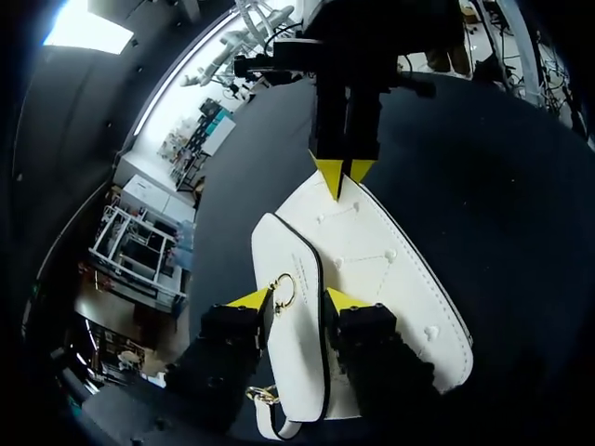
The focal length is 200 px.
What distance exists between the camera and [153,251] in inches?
124.02

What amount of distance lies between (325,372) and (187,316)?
336.6cm

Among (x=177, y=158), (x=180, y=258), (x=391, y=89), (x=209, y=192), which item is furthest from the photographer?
(x=177, y=158)

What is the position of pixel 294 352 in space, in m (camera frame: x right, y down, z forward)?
(-0.002, 0.093, 0.118)

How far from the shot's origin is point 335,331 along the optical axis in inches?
3.15

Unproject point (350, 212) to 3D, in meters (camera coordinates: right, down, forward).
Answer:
(0.041, -0.007, 0.146)

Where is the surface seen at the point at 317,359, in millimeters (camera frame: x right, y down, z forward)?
(12, 84, 98)

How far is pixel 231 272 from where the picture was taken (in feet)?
1.129

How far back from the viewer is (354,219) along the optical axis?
141 millimetres

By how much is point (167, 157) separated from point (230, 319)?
6318 millimetres

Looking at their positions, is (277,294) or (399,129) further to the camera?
(399,129)

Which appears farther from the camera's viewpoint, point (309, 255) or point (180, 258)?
point (180, 258)

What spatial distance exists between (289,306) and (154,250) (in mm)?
4195

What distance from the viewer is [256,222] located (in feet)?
1.168

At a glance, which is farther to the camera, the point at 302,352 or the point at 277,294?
the point at 277,294

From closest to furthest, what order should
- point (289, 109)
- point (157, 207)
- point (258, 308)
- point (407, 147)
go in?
1. point (258, 308)
2. point (407, 147)
3. point (289, 109)
4. point (157, 207)

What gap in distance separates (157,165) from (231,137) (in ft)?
17.471

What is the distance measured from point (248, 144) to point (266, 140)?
17.7 cm

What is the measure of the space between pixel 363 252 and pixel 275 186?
270mm

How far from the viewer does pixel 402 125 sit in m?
0.209

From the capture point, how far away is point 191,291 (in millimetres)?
462

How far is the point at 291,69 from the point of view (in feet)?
0.312

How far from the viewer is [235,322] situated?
0.072 metres
